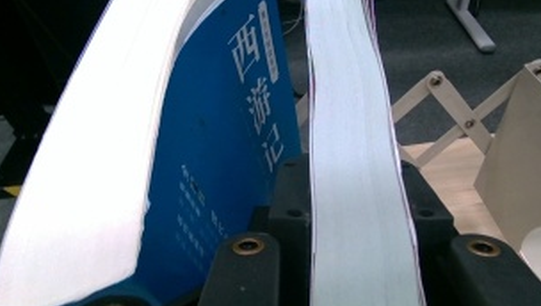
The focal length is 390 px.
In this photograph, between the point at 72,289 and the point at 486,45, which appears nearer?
the point at 72,289

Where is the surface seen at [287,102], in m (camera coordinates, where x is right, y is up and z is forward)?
(0.011, 0.031, 0.237)

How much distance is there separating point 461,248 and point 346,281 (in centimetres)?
2.3

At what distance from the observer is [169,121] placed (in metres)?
0.118

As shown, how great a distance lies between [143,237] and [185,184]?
34 millimetres

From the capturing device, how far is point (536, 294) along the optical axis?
0.182 feet

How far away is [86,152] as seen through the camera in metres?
0.103

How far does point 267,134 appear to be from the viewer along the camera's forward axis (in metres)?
0.215

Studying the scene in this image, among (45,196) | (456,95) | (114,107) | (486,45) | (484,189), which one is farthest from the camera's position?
(486,45)

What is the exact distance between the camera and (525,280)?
0.193ft

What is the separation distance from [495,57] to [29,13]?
1.712 m

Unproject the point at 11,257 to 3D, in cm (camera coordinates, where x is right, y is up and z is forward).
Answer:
(-5.2, -2.1, 8.3)

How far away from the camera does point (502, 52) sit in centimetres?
160.7

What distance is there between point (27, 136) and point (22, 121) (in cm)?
6.0

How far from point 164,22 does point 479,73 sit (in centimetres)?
165.7

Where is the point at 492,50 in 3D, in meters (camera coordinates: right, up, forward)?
(0.971, 0.451, 1.614)

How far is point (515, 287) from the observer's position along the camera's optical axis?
2.26 inches

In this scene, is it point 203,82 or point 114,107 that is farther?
point 203,82

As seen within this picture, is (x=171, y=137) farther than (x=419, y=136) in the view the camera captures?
No

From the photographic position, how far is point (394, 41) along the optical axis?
1.756m

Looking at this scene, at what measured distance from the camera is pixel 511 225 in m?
0.295

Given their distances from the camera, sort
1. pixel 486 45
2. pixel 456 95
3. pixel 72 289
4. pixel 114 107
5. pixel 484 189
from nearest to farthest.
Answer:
pixel 72 289, pixel 114 107, pixel 456 95, pixel 484 189, pixel 486 45

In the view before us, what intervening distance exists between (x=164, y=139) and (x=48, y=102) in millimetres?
1489
